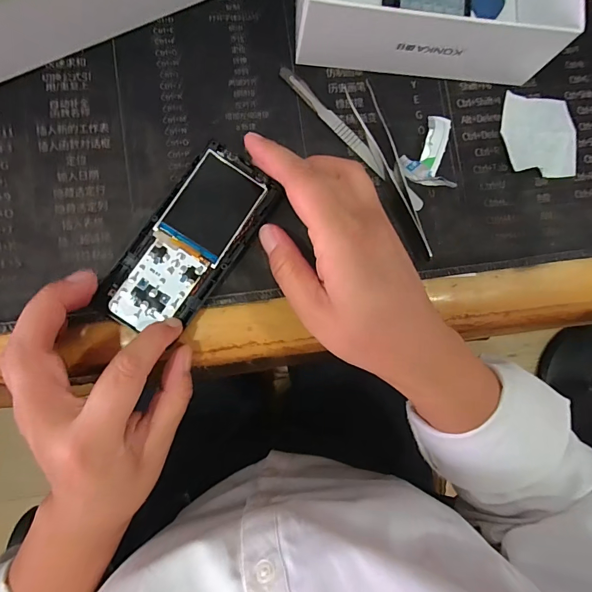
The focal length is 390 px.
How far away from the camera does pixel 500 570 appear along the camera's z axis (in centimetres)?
20.0

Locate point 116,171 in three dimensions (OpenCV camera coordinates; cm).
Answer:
(-11.3, -7.9, 24.6)

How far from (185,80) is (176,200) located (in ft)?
0.290

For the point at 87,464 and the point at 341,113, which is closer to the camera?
the point at 87,464

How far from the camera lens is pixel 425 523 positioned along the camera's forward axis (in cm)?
24.1

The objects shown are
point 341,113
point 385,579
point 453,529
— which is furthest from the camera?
point 341,113

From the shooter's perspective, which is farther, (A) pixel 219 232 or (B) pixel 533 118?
(B) pixel 533 118

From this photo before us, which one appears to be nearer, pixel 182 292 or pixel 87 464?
pixel 87 464

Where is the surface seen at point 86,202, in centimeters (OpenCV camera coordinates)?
(-13.1, -5.8, 24.3)

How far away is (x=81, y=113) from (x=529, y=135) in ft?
1.014

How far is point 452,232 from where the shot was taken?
277mm

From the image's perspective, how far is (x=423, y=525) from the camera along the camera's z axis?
238mm

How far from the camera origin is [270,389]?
58.3cm

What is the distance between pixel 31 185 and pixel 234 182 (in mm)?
124

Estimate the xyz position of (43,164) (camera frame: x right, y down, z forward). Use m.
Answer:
(-0.156, -0.081, 0.241)

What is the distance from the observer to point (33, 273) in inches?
9.40

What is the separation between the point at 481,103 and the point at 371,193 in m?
0.134

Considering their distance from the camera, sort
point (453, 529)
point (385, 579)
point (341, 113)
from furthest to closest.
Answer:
point (341, 113) → point (453, 529) → point (385, 579)

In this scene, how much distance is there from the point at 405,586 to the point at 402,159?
239 millimetres

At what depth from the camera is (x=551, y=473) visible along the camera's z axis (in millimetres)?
248

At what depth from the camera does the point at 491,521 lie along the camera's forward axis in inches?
11.11

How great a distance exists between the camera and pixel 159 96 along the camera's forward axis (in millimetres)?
254

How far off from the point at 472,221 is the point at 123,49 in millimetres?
265
